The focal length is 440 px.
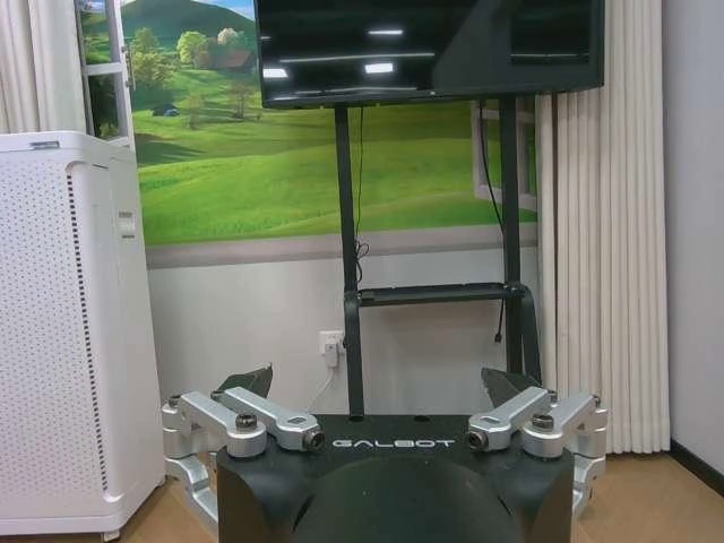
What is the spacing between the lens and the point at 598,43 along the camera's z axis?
1215 mm

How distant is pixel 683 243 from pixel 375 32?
3.605 feet

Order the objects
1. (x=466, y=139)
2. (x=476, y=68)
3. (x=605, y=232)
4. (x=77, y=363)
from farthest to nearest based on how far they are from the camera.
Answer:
(x=466, y=139), (x=605, y=232), (x=476, y=68), (x=77, y=363)

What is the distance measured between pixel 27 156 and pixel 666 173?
5.778ft

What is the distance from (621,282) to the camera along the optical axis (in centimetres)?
135.7

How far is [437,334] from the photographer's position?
1565 millimetres

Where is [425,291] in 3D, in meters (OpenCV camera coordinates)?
(0.214, 0.051, 1.366)

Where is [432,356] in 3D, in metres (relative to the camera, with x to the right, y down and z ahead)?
(0.271, 0.293, 1.576)

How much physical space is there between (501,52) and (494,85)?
90mm

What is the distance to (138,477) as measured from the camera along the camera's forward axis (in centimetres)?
123.5

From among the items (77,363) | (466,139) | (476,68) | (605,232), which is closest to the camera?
(77,363)

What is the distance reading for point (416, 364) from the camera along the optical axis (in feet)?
5.190

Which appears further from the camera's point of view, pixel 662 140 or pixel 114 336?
pixel 662 140

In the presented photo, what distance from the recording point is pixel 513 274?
1410mm

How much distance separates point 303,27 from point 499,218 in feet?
2.805

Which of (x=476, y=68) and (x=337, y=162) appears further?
(x=337, y=162)

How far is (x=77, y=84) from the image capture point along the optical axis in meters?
1.449

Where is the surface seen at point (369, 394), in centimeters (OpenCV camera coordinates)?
(4.7, 43.3, 160.3)

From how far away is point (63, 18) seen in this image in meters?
1.418

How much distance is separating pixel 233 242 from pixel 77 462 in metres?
0.794

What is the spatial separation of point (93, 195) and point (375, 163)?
84.9cm

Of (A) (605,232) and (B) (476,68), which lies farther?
(A) (605,232)

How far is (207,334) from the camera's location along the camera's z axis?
1.615 metres
